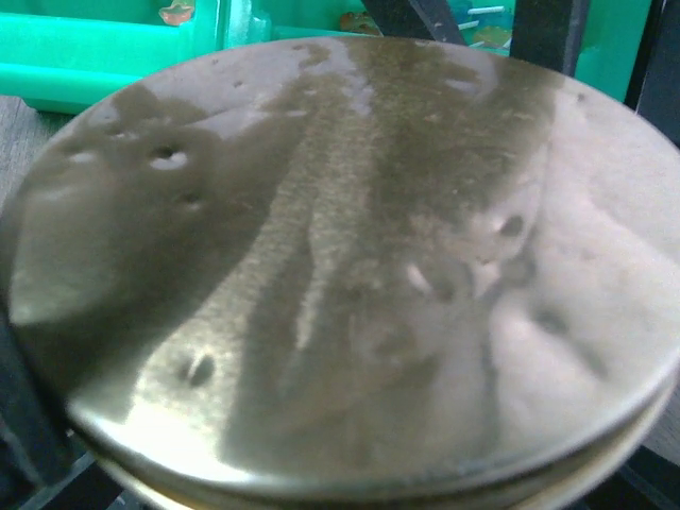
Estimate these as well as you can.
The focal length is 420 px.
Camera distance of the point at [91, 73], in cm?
14.3cm or so.

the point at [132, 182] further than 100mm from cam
no

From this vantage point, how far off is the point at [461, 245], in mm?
Depth: 42mm.

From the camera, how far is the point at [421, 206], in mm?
Looks like 45mm.

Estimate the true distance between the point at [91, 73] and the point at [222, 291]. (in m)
I get 0.144m.

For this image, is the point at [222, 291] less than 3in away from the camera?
yes

